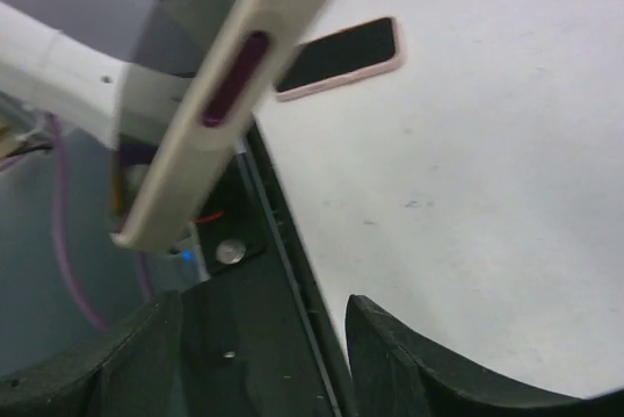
the pink case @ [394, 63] L/R of the gripper: right
the phone @ [365, 50] L/R of the gripper: right
the pink case approach depth from the gripper tips (centimeters): 38.1
gripper approach distance the phone @ [365, 50] (centimeters): 41.0
